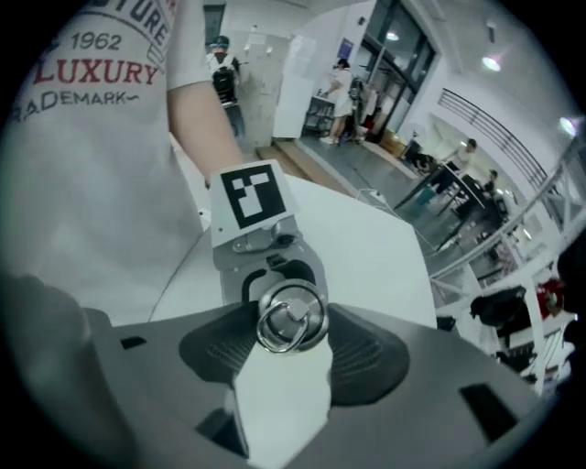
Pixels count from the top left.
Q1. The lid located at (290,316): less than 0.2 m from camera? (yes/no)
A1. Yes

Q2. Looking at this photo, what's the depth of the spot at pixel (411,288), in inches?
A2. 10.9 in

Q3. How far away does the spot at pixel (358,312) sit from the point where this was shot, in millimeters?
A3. 70 mm

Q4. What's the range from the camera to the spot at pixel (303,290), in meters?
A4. 0.098 m

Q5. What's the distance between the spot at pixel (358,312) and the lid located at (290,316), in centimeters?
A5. 4.5 cm

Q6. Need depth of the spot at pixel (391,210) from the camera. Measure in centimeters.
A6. 136.8 cm

